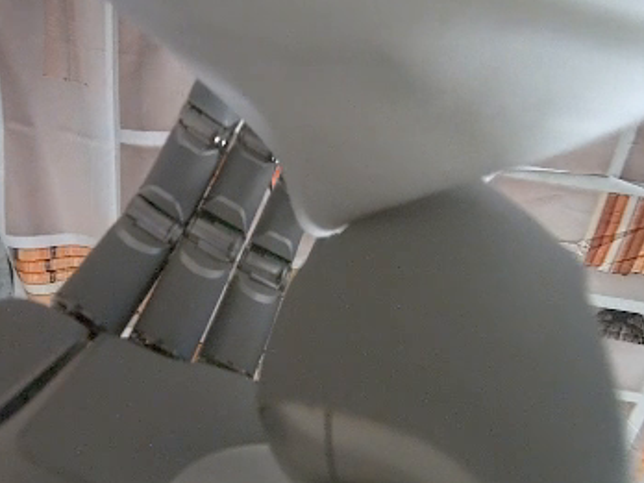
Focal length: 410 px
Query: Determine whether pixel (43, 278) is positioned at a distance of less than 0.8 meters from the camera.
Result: yes
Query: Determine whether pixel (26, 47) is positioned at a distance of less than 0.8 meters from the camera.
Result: yes
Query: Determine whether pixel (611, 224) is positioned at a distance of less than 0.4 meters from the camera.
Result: no
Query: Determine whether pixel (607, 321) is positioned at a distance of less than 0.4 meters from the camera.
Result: no
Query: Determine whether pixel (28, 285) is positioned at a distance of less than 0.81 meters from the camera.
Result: yes
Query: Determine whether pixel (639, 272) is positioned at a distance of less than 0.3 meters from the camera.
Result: no
